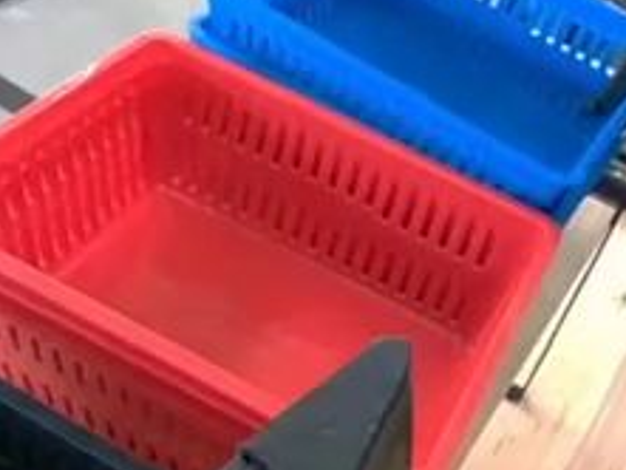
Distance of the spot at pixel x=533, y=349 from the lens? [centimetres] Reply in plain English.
From the lens, the spot at pixel x=533, y=349 is about 54.1 cm away.
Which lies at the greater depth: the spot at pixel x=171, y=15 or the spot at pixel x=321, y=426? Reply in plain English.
Given the spot at pixel x=171, y=15 and the spot at pixel x=321, y=426, the farther one from the lens is the spot at pixel x=171, y=15.
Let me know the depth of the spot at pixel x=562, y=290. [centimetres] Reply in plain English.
In camera coordinates, the spot at pixel x=562, y=290 has a depth of 58.2 cm.
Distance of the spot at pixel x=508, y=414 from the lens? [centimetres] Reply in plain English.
The distance from the camera to the spot at pixel x=508, y=414 comes out to 50.3 cm.
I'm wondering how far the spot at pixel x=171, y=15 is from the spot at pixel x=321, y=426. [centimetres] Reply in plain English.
In the real scene, the spot at pixel x=321, y=426 and the spot at pixel x=171, y=15 are separated by 220.6 cm, point to point.
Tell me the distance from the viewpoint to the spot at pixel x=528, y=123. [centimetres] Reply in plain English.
The range from the camera to the spot at pixel x=528, y=123 is 41.4 cm.
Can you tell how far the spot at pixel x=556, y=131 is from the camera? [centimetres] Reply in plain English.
The depth of the spot at pixel x=556, y=131 is 41.0 cm.
